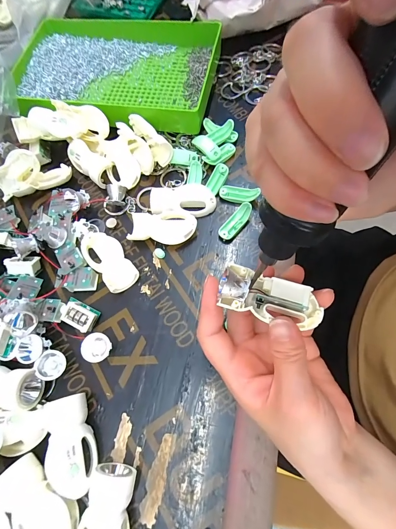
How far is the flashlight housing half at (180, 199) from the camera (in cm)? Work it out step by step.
Opposite edges: (149, 200), (216, 200)
Actual span ≈ 6.8 cm
Apparent span = 216 - 149 = 67 px
Focal length ≈ 280 px
Depth = focal length · actual span / apparent span = 280 · 6.8 / 67 = 28.4 cm
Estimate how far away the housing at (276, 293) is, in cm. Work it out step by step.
Opposite edges: (219, 283), (323, 315)
Actual span ≈ 6.9 cm
Apparent span = √((323 - 219)² + (315 - 283)²) = 109 px
Depth = focal length · actual span / apparent span = 280 · 6.9 / 109 = 17.7 cm
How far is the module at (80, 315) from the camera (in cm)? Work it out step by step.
Opposite edges: (62, 307), (94, 325)
Actual span ≈ 3.3 cm
Apparent span = √((94 - 62)² + (325 - 307)²) = 37 px
Depth = focal length · actual span / apparent span = 280 · 3.3 / 37 = 25.0 cm
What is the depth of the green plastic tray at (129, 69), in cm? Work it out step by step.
Opposite edges: (11, 71), (215, 75)
Actual span ≈ 24.7 cm
Apparent span = √((215 - 11)² + (75 - 71)²) = 204 px
Depth = focal length · actual span / apparent span = 280 · 24.7 / 204 = 33.9 cm
